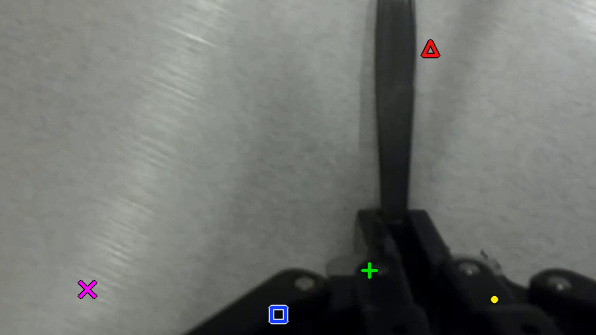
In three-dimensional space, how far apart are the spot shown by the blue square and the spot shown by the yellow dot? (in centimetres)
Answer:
4.5
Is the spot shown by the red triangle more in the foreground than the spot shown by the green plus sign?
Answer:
no
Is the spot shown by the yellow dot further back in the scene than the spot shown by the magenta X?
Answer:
no
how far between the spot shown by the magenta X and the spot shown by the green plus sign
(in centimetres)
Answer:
10.7
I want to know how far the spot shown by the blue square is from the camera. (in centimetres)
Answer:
10.9
